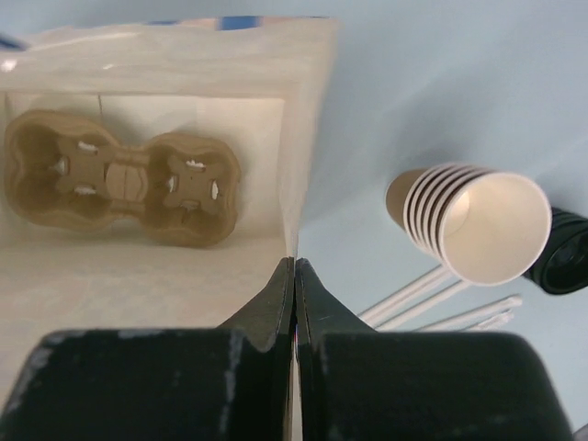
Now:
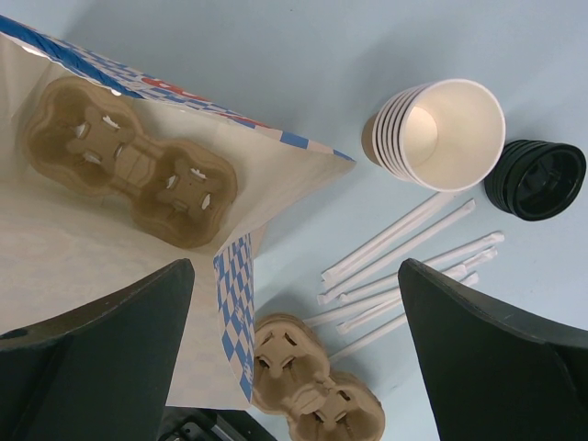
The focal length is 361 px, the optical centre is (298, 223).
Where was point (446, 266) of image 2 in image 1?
[460, 328]
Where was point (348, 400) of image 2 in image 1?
out of view
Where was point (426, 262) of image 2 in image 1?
[441, 323]
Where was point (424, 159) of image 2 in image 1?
[453, 230]
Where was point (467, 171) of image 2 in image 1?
[504, 260]
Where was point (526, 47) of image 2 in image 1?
[562, 112]
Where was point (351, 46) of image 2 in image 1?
[383, 101]
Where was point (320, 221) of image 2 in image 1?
[336, 278]
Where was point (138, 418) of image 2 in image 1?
on the gripper
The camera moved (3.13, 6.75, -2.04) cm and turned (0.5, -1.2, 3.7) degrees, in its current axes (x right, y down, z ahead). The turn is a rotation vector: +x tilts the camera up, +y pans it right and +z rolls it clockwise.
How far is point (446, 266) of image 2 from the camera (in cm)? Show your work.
In image 1: (460, 328)
Lens distortion: small
With the camera's turn undone = (460, 328) rotated by (-0.5, 1.2, -3.7) degrees = (476, 321)
Parallax in y = 321 - 266 = 55 px
Pixels from centre = 321 - 223 = 98 px
Depth = (focal length · move down - pixels from centre · move ahead) / parallax = (361 · 6.75 - 98 · (-2.04)) / 55 = (2436.75 - (-199.92)) / 55 = 2636.67 / 55 = 47.9 cm
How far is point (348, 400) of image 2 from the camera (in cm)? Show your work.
In image 1: out of view, so can't triangulate
Depth ≈ 46.5 cm
